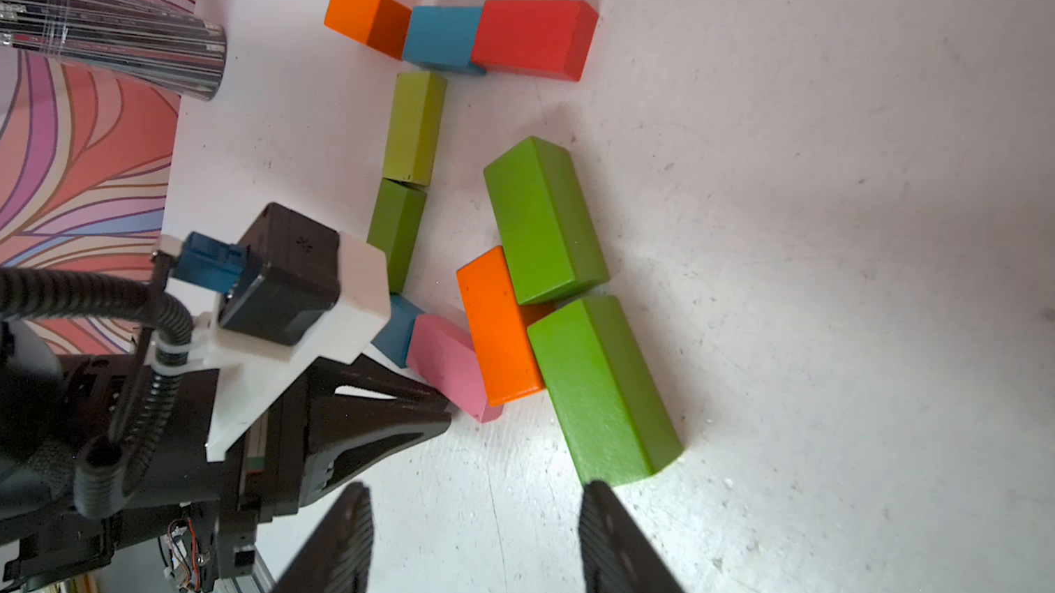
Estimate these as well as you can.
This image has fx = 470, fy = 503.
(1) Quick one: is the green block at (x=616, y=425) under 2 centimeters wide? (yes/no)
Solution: No
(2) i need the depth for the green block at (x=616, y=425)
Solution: 16.4 centimeters
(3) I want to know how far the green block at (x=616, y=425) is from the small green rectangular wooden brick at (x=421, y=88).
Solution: 19.5 centimeters
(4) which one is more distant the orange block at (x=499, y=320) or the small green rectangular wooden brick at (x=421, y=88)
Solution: The small green rectangular wooden brick
